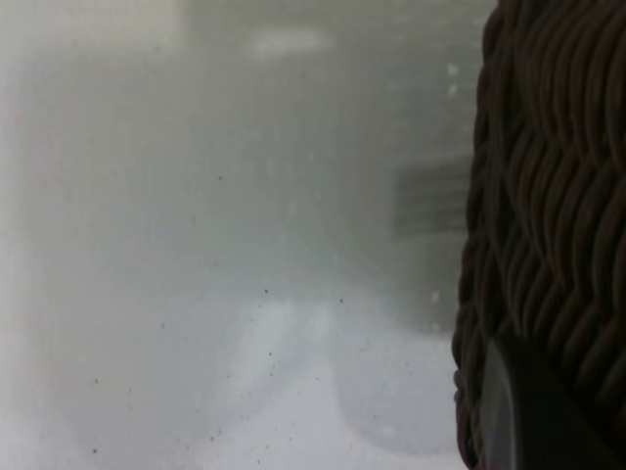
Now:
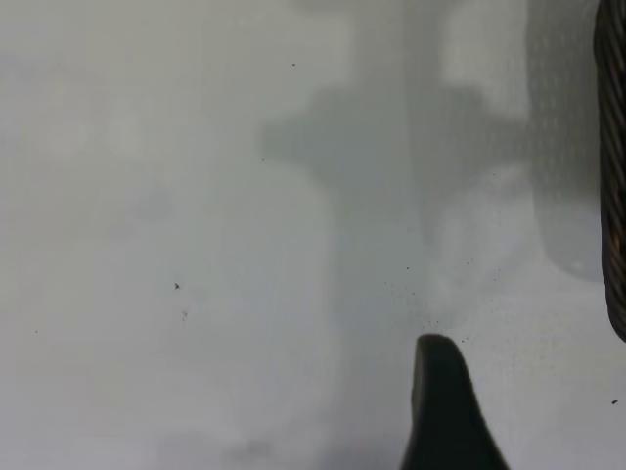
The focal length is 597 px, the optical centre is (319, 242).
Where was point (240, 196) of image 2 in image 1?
out of view
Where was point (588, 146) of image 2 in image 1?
[426, 246]
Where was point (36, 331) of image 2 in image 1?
out of view
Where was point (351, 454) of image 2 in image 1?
out of view
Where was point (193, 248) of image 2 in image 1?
out of view
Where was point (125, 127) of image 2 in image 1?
out of view
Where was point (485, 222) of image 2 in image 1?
[242, 363]
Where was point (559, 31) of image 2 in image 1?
[405, 31]
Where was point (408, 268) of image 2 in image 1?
[90, 441]
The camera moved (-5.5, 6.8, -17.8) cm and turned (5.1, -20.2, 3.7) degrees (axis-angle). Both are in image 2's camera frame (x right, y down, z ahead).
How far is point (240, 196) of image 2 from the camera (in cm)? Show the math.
In image 1: out of view, so can't triangulate
Depth by eye ≈ 37.9 cm
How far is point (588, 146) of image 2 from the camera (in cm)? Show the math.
In image 1: (426, 246)
Lens distortion: small
Corrected for the turn = (426, 246) rotated by (-5.1, 20.2, -3.7) degrees = (672, 289)
Disparity in y = 289 − 146 = 143 px
Pixels from centre = 289 − 242 = 47 px
Depth = (focal length × move down − pixels from centre × move ahead) / disparity = (597 × 6.8 − 47 × (-17.8)) / 143 = (4059.6 − (-836.6)) / 143 = 4896.2 / 143 = 34.2 cm
